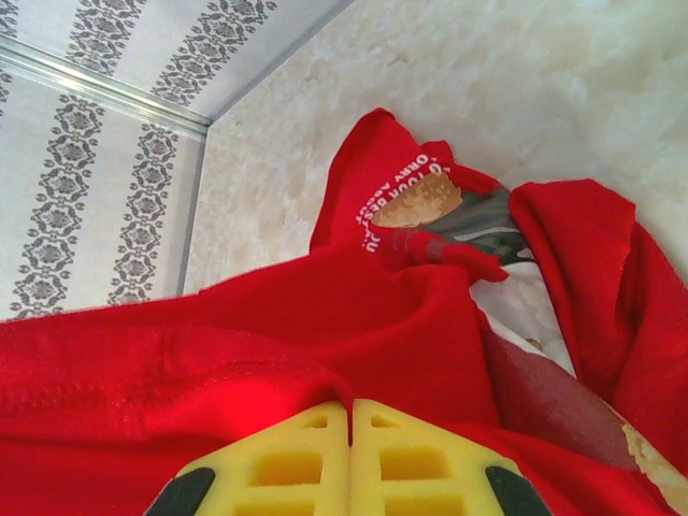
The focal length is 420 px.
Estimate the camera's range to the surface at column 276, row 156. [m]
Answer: 0.550
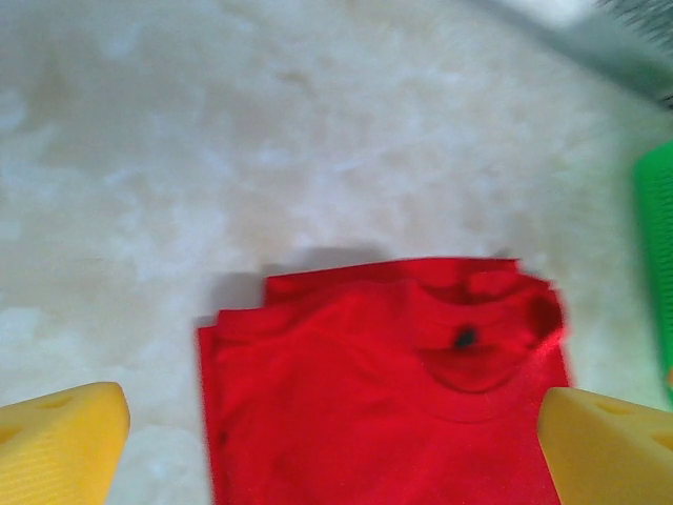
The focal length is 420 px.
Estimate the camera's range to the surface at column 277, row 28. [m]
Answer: 0.249
